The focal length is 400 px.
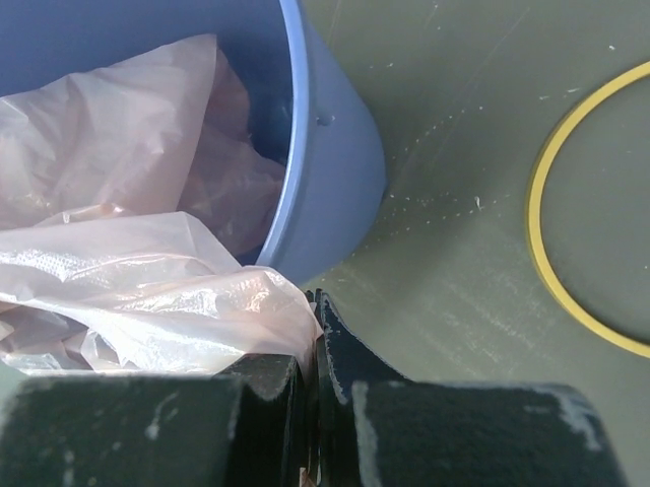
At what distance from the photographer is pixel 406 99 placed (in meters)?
0.390

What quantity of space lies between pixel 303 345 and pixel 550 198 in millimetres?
335

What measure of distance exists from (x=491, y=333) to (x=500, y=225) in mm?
103

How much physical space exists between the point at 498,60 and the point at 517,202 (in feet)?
0.430

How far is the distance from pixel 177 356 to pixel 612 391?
39.4cm

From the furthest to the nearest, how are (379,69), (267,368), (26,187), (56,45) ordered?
1. (379,69)
2. (56,45)
3. (26,187)
4. (267,368)

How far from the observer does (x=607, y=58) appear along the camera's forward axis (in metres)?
0.332

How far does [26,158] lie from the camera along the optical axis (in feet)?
0.632

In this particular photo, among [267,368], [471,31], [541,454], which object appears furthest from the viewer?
[471,31]

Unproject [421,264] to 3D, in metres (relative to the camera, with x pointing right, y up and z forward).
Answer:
(0.097, -0.017, 0.396)

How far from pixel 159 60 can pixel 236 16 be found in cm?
5.8

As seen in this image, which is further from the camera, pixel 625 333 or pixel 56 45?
pixel 625 333

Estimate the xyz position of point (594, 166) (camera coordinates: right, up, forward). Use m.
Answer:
(0.233, 0.069, 0.339)

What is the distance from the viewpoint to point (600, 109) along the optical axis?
335mm

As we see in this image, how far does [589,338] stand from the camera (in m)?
0.350

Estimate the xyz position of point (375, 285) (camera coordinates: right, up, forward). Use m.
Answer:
(0.052, -0.040, 0.414)

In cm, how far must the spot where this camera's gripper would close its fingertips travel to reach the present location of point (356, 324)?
28.3

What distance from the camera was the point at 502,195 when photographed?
1.203 ft

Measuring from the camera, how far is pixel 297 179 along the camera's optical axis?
0.451 feet

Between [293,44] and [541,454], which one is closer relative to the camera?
[541,454]

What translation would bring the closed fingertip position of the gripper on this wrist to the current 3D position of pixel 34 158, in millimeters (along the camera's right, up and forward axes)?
(-140, 64, 45)

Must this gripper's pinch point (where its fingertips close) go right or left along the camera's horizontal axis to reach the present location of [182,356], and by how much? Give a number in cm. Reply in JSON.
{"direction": "left", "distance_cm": 3.2}

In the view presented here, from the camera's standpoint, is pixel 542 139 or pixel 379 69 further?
pixel 379 69

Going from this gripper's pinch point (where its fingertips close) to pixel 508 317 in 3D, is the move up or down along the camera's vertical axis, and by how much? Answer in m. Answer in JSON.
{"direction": "down", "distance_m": 0.046}

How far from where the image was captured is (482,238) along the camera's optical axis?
0.375 m

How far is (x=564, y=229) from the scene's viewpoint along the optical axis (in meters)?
0.351

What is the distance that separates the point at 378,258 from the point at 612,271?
207mm
